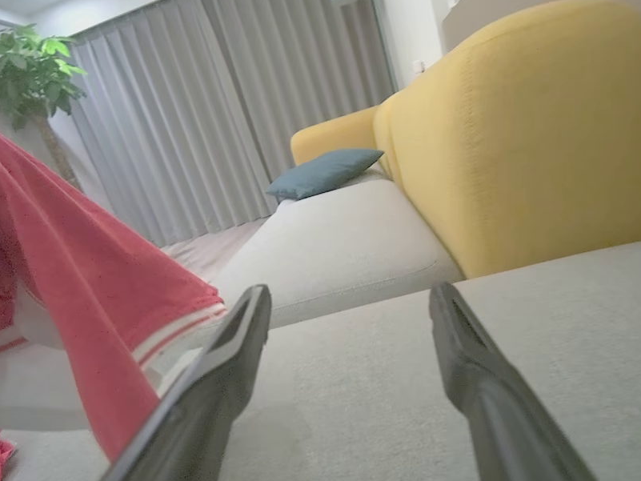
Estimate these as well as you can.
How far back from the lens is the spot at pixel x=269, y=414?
Approximately 32.7 cm.

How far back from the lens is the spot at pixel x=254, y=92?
Approximately 373.1 cm.

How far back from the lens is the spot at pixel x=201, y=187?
Approximately 399.5 cm.

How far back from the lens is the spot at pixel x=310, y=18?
Approximately 352.5 cm.

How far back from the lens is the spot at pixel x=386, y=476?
Approximately 23.4 cm.

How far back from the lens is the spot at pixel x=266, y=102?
Approximately 374.3 cm.

